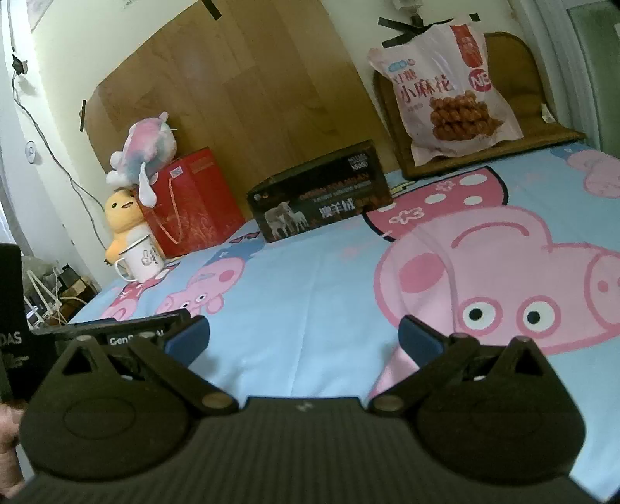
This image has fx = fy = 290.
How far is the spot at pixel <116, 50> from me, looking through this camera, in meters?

Approximately 0.478 m.

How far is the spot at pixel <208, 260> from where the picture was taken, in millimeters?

459 mm from the camera.

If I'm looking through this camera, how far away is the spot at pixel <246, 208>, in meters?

Depth: 0.598 m.

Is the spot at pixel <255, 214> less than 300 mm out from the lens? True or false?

False.

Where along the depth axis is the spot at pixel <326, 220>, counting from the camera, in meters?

0.375 m or so.

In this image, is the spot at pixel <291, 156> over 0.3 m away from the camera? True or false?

True.

